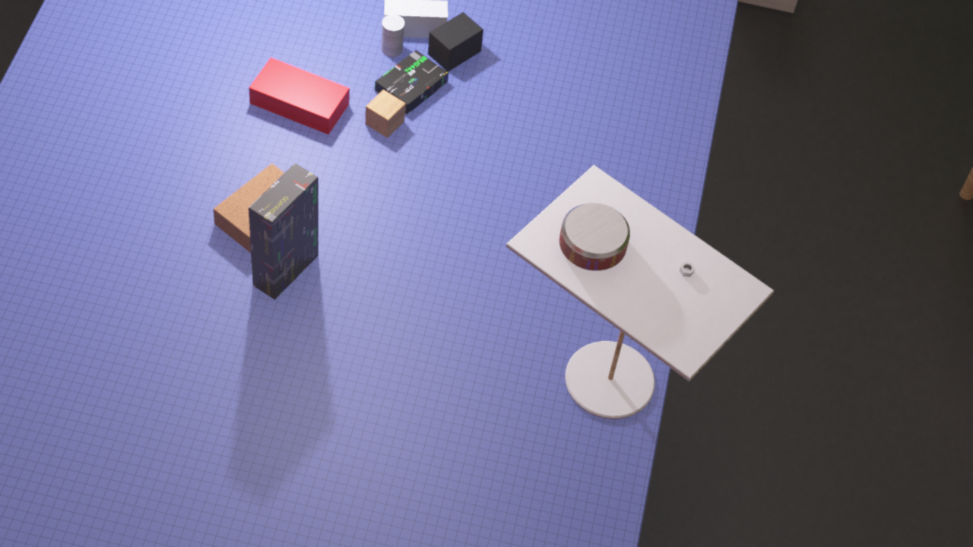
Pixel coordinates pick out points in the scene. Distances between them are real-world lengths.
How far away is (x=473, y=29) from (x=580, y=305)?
0.500 metres

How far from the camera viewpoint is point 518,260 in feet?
7.840

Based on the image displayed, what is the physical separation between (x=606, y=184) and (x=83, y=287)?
2.420 feet

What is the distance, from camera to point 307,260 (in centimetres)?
234.0

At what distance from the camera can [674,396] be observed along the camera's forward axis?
10.608 ft

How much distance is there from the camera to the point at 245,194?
2.372 meters

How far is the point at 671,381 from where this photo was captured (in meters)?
3.252

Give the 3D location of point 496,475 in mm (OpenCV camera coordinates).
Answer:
(12, 263, 2185)

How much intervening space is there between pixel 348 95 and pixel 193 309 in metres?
0.430

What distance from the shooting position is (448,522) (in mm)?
2140

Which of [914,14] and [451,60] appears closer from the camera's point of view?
[451,60]

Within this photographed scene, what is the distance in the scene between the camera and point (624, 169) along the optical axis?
2.502 meters

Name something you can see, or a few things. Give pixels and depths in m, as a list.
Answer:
- box [413,80]: 2.541 m
- nut [689,267]: 2.067 m

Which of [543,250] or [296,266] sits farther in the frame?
[296,266]

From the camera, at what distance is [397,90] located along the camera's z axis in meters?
2.527

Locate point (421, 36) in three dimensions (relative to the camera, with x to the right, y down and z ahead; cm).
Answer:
(-10.2, -37.1, 262.3)

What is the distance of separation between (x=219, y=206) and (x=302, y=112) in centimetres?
21.6

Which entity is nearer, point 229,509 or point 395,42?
point 229,509
